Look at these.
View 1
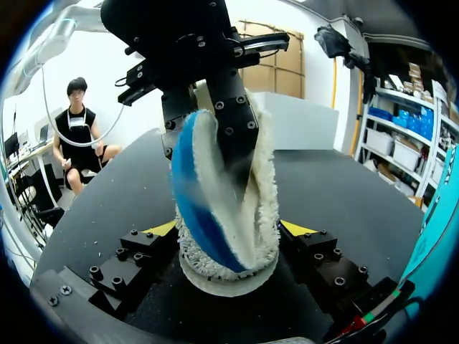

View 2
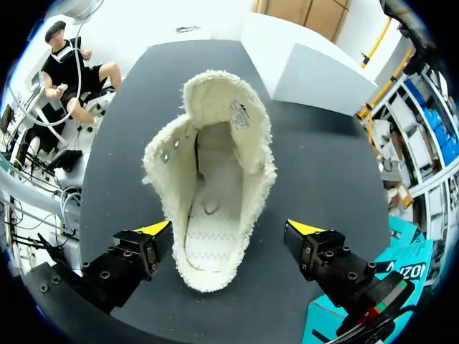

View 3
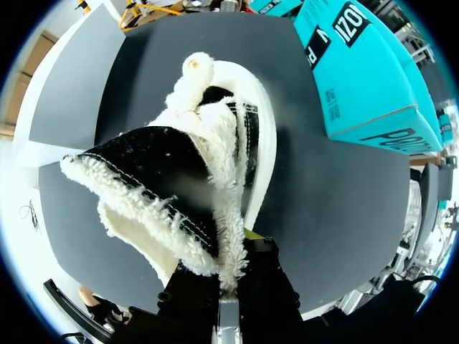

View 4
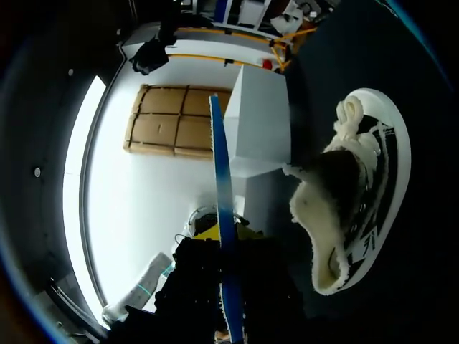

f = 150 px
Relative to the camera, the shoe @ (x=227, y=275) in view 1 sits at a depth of 0.069m.
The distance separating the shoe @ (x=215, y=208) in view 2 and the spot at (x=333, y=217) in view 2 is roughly 0.193m.
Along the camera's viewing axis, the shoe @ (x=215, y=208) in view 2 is 0.180m out.
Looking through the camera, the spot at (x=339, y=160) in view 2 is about 0.250m away.
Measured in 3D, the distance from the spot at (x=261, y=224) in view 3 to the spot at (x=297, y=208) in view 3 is 0.054m.
